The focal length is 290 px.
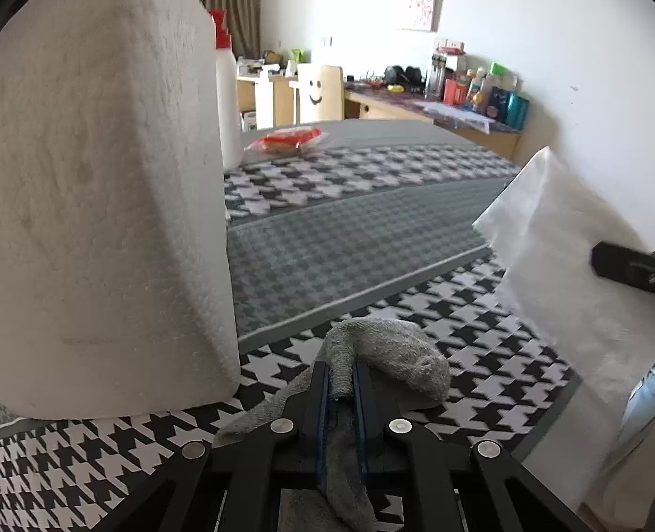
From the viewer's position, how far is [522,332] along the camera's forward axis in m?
0.15

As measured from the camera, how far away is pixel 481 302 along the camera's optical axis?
172 mm

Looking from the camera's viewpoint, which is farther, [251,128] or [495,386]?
[251,128]

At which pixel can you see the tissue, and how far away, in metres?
(571, 260), 0.110 metres

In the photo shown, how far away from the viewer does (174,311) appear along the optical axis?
72mm

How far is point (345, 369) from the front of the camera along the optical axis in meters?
0.10

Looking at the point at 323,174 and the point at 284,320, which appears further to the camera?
the point at 323,174

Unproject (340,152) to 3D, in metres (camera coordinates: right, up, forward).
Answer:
(0.016, 0.150, 0.360)

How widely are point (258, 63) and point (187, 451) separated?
3.02 meters

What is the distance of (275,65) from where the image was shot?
154.2cm

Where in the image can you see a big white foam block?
(93,214)

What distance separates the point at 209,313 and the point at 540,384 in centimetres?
17.5

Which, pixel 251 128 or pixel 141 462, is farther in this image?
pixel 251 128

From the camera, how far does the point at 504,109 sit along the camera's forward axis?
33.72 inches

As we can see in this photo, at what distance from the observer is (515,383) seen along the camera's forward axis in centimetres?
12.6

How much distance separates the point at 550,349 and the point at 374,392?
0.471ft

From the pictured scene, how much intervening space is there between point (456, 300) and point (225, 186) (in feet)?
0.78

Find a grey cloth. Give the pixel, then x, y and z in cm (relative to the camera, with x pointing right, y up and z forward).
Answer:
(384, 353), at (2.3, -3.5, 11.1)

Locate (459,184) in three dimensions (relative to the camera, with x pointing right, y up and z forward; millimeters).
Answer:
(157, 102, 315)

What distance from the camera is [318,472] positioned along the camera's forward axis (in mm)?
57
